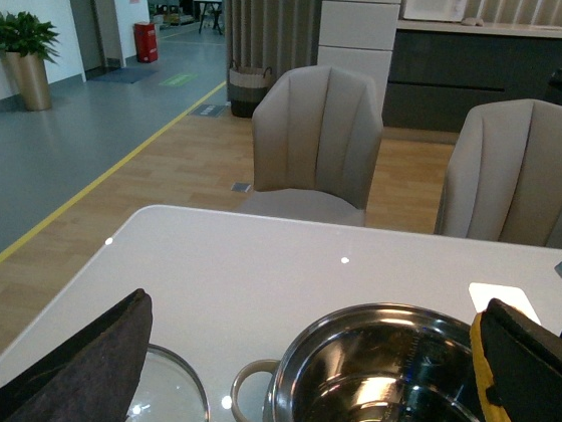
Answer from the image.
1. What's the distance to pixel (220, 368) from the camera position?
Approximately 50.3 cm.
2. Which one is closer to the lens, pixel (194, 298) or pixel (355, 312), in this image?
Pixel (355, 312).
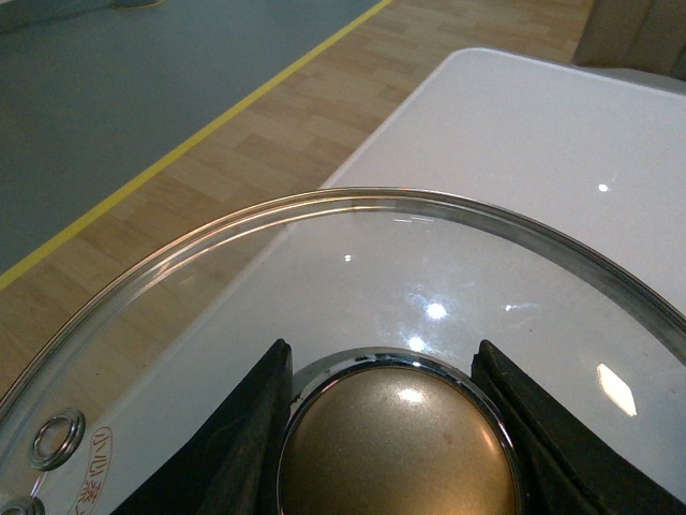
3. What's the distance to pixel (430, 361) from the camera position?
Approximately 8.5 cm.
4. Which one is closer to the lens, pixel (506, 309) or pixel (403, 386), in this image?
Pixel (403, 386).
